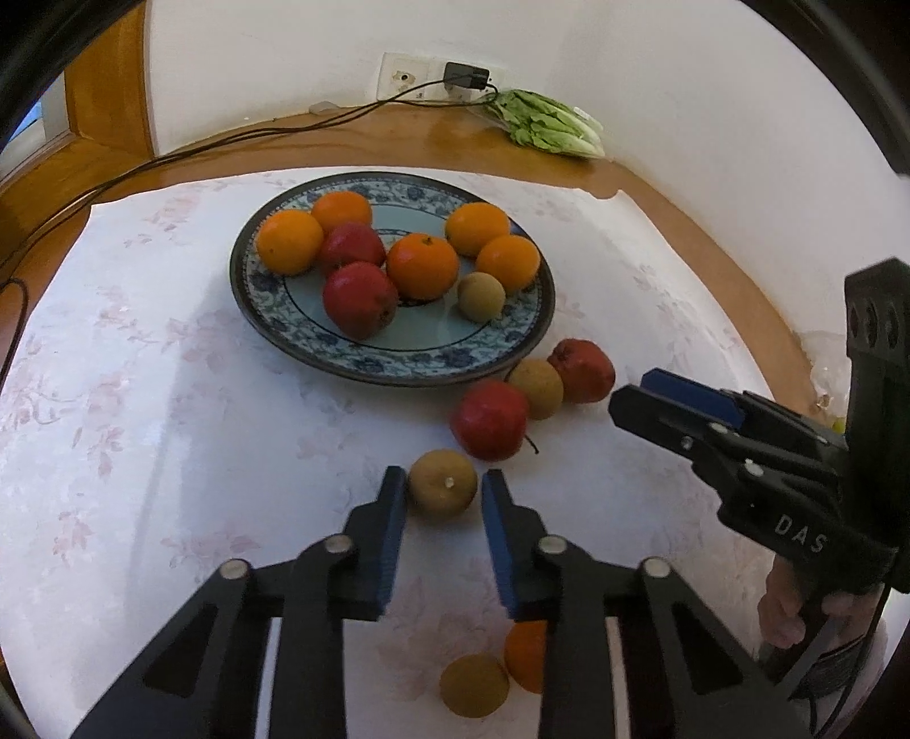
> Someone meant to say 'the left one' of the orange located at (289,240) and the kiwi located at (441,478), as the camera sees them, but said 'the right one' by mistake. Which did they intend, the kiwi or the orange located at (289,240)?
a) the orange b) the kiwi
a
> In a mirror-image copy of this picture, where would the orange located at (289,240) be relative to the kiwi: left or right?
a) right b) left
a
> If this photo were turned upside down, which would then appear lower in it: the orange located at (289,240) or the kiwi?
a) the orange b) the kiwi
a
